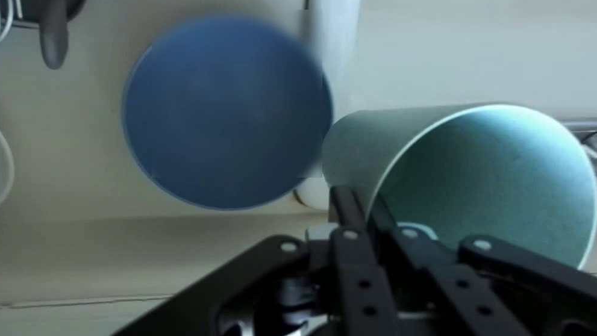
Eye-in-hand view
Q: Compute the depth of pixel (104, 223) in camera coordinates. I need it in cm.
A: Looks like 47 centimetres.
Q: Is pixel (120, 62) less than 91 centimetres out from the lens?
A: yes
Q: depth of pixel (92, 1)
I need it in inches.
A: Looks like 14 inches.
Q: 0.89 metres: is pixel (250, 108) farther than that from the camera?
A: no
